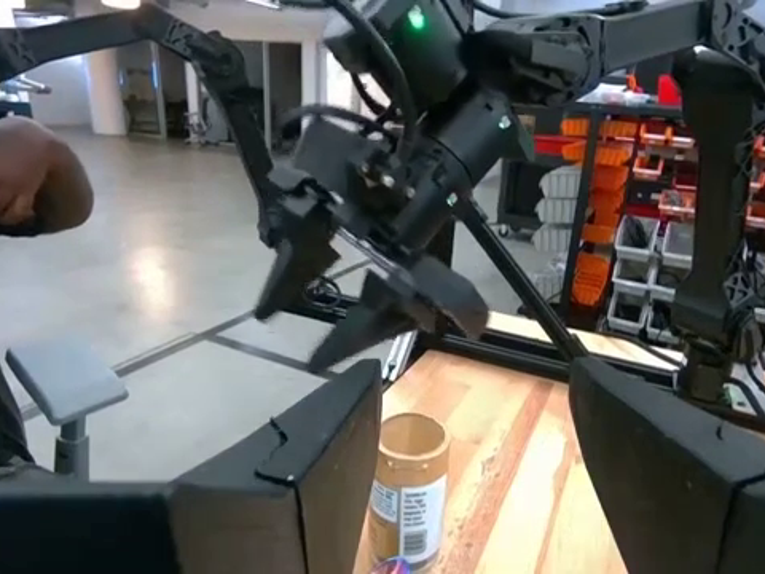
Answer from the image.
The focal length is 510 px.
> How far should you strafe to line up with the tan lid at (405,479), in cm? Positive means right.
-2.4
> In image space from the wrist cam, does the gripper go up or down toward the tan lid at (405,479)?
down
> Quick one: depth of the tan lid at (405,479), in cm?
36.0
